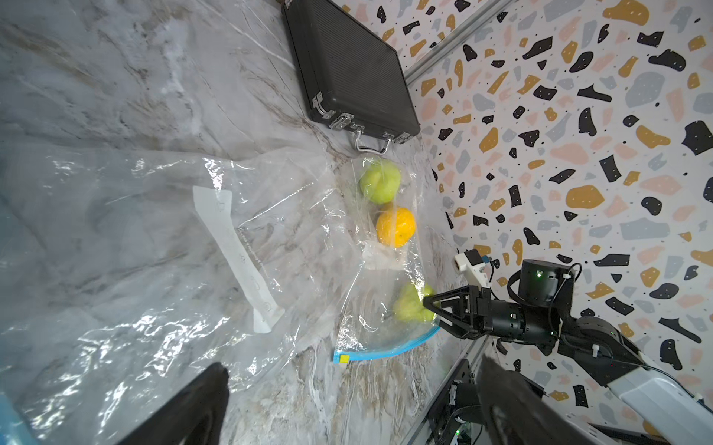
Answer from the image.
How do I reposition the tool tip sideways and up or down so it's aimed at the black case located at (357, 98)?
1.0 centimeters right, 8.5 centimeters up
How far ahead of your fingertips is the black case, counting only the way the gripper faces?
approx. 40.8 centimeters
